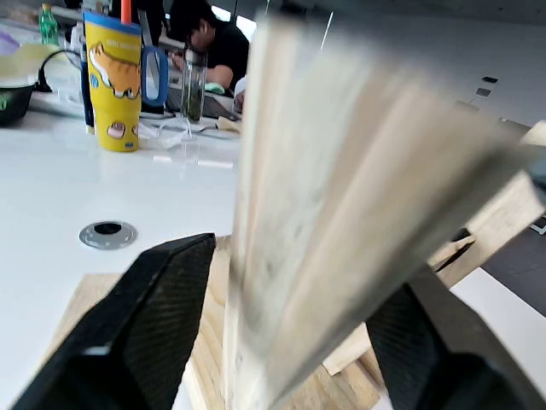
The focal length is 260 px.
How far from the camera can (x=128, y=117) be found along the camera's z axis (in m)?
0.484

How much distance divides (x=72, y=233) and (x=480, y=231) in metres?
0.390

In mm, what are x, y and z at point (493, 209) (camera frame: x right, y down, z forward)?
(123, -8, 148)

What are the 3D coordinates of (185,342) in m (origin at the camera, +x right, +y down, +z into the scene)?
(-0.027, 0.034, 0.075)

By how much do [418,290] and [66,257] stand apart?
1.093 ft

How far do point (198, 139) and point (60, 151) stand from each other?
0.312 m

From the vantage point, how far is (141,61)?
0.464 m

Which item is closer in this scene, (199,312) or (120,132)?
(199,312)

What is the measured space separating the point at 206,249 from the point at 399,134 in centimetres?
7.0

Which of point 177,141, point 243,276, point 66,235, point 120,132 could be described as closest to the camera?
point 243,276

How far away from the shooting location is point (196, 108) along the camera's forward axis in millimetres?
786

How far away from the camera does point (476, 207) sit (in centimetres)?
5.1

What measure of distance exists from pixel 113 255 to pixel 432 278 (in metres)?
0.320

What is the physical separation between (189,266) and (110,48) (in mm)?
502

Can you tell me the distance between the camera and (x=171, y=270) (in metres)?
0.068

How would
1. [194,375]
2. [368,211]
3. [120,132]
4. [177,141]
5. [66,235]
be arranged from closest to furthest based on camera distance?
[368,211] < [194,375] < [66,235] < [120,132] < [177,141]

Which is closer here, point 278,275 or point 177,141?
point 278,275

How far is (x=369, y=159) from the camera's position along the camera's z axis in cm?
5.2

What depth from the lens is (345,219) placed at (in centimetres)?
5.7

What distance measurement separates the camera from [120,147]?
1.649 ft

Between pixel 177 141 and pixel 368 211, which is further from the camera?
pixel 177 141

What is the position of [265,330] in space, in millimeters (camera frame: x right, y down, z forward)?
(-4, 32, 79)

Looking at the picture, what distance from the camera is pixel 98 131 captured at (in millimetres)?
489
